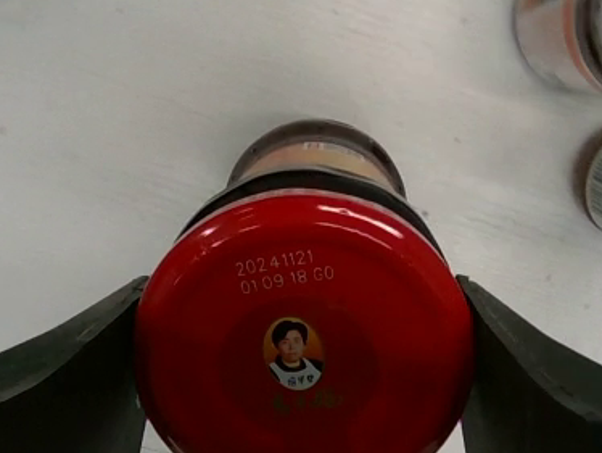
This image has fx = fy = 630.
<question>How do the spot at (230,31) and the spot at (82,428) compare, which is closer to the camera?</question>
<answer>The spot at (82,428)</answer>
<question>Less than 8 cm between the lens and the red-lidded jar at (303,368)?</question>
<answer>No</answer>
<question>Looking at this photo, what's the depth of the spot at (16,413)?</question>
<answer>Roughly 8.3 cm</answer>
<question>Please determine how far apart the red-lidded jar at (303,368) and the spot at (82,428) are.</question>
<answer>Roughly 3.9 cm</answer>
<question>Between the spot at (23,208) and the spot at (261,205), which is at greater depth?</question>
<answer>The spot at (23,208)</answer>
